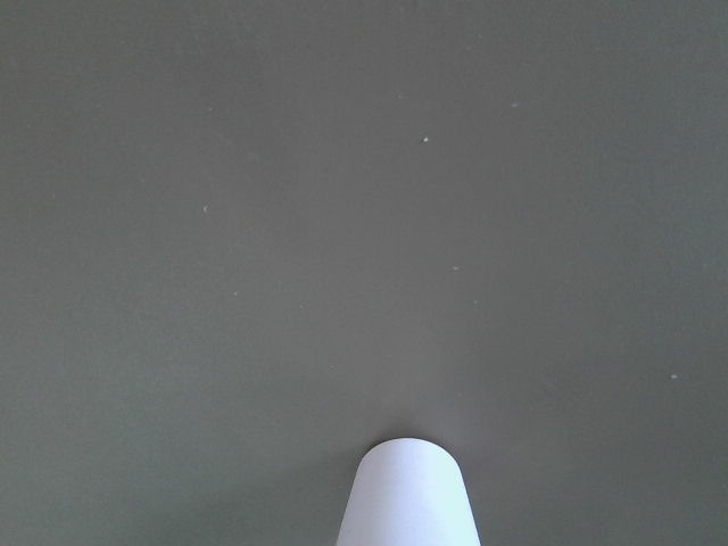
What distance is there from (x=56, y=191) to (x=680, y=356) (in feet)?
0.973

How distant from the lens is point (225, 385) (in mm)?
279

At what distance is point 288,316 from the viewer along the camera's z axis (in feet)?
0.841

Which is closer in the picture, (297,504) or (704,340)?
(704,340)

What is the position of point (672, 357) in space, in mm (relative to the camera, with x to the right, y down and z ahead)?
(145, 39, 249)

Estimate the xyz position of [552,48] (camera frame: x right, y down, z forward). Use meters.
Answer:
(0.069, -0.083, 0.194)

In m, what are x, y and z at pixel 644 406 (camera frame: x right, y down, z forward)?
(0.140, 0.065, 0.264)

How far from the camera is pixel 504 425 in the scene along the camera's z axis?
0.908ft

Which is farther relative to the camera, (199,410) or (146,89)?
(199,410)

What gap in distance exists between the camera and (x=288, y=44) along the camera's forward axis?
0.200m

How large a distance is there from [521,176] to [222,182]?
12.6 cm

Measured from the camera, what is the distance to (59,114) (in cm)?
21.9

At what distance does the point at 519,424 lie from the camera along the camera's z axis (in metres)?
0.276

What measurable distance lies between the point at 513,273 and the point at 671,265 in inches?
2.63

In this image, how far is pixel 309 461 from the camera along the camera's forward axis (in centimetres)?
30.0

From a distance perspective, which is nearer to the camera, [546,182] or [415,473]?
[546,182]

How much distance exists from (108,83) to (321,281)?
120mm

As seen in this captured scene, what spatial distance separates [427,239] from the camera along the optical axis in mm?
232

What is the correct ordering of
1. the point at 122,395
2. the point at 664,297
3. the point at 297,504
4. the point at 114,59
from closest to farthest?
the point at 114,59
the point at 664,297
the point at 122,395
the point at 297,504

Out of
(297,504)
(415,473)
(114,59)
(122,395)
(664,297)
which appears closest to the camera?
(114,59)

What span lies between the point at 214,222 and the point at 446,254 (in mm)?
104

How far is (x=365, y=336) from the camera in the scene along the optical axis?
10.14 inches

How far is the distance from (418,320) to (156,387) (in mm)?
146
